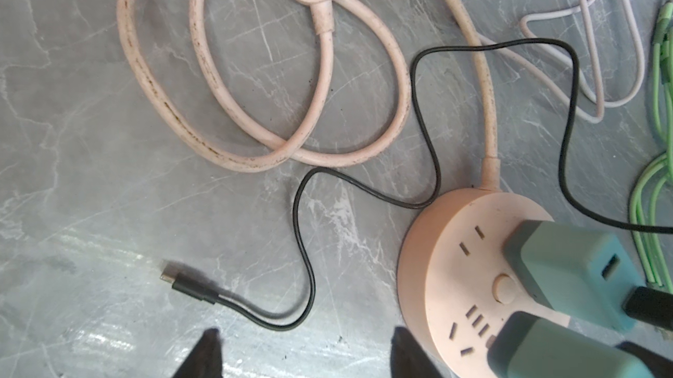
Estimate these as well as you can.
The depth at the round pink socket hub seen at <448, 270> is 19 cm.
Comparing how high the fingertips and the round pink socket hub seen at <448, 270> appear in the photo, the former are lower.
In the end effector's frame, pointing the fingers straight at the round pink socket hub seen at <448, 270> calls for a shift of 8 cm right and 5 cm down.
